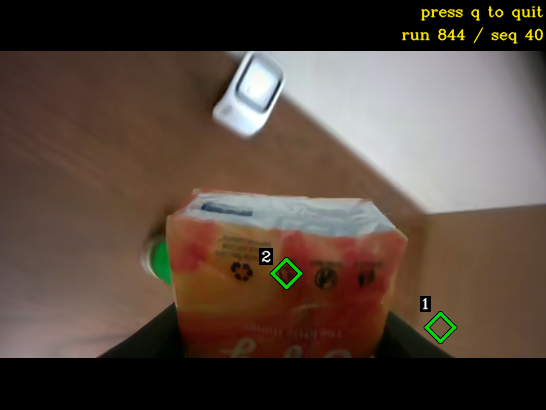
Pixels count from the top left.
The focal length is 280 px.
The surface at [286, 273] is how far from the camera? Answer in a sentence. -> The estimated depth of the surface at [286, 273] from the camera is 6.2 centimetres.
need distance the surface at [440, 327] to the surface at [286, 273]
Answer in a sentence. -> distance from the surface at [440, 327] to the surface at [286, 273] is roughly 94.6 centimetres
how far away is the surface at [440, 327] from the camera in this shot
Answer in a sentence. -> From the look of it, the surface at [440, 327] is 80.1 centimetres from the camera.
